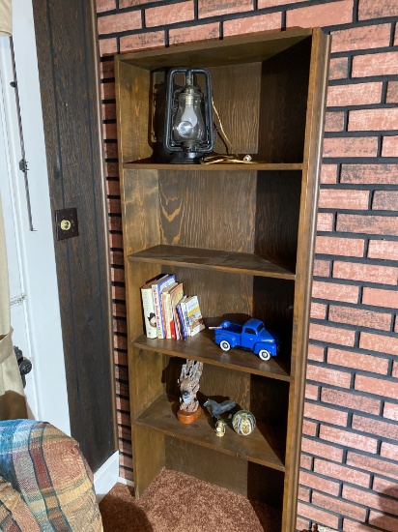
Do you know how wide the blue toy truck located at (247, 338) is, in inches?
4.4 in
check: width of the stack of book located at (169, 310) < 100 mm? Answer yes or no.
no
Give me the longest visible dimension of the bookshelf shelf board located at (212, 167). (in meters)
0.622 m
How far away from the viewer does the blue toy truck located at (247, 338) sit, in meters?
2.195 m
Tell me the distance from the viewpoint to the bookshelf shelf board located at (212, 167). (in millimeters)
2013 mm
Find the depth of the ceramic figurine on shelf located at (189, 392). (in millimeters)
2369 mm
